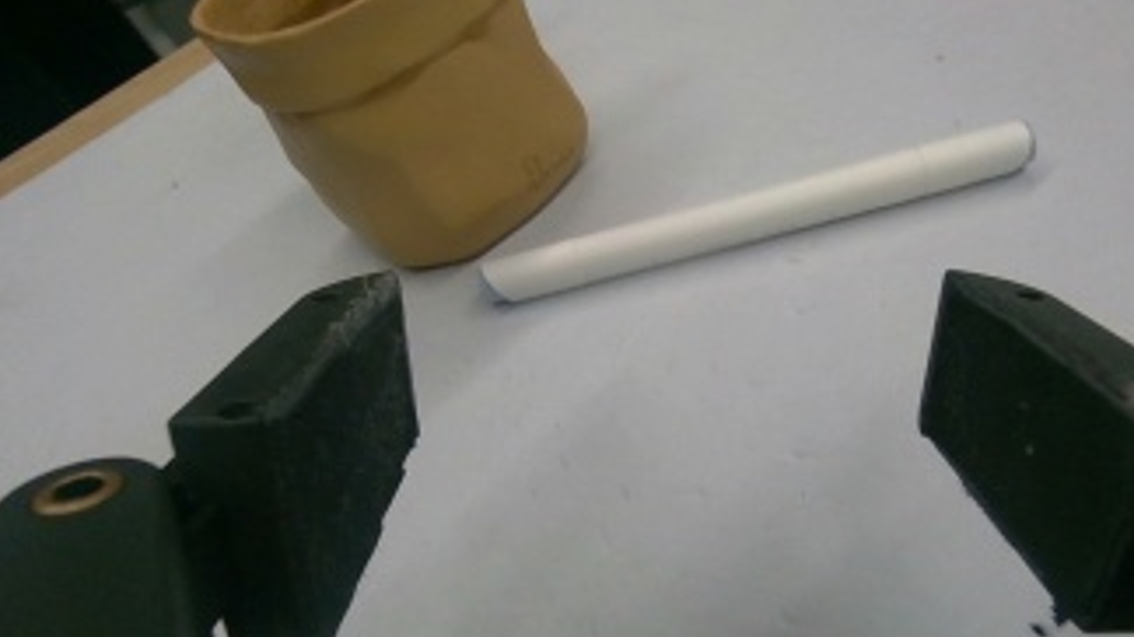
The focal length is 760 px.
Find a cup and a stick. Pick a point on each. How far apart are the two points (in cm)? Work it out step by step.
Cup: pixel (397, 99), depth ≈ 18.1 cm
Stick: pixel (761, 211), depth ≈ 19.2 cm
Difference in the image plane ≈ 9.2 cm
Depth difference = 19.2 - 18.1 = 1.1 cm
Distance = √(difference in the image plane² + depth difference²) = √(9.2² + 1.1²) = 9.3 cm
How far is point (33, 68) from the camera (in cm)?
127.6
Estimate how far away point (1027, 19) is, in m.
0.226
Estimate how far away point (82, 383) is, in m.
0.231
